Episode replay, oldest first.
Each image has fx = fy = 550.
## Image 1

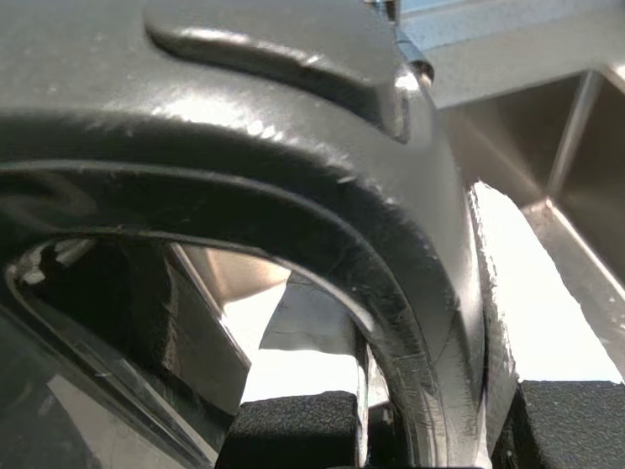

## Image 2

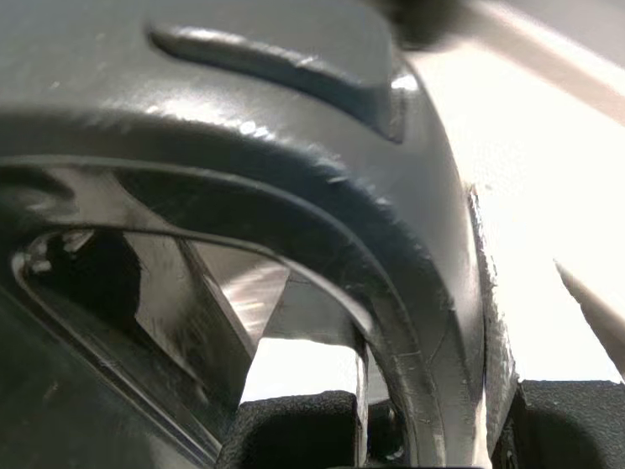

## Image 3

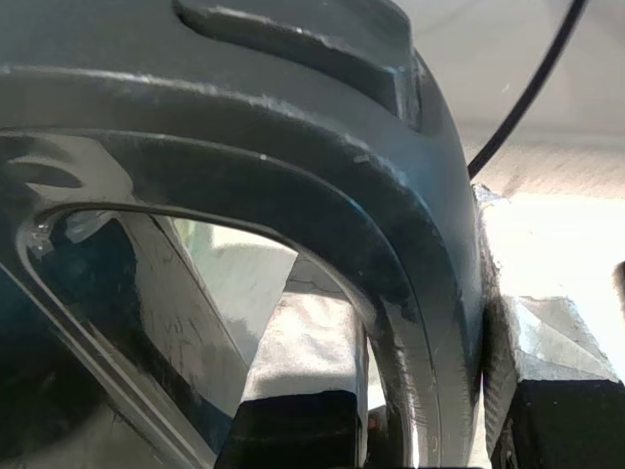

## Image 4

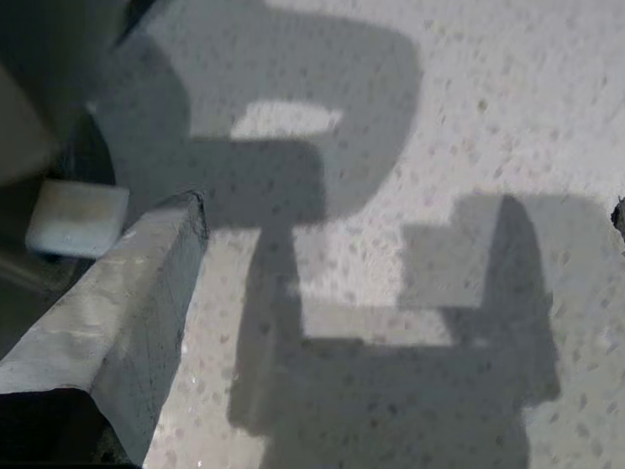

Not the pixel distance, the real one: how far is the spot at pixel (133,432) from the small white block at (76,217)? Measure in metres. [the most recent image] about 0.07 m
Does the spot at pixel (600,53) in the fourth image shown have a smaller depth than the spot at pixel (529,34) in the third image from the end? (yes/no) yes
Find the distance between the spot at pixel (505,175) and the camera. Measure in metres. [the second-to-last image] about 0.35 m
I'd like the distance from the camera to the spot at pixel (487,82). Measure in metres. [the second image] about 0.54 m
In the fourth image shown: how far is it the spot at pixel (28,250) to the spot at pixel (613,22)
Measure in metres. about 0.22 m
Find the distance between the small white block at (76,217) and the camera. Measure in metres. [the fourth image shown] about 0.14 m
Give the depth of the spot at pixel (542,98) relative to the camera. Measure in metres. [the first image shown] about 0.60 m
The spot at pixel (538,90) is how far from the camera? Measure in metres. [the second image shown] about 0.50 m
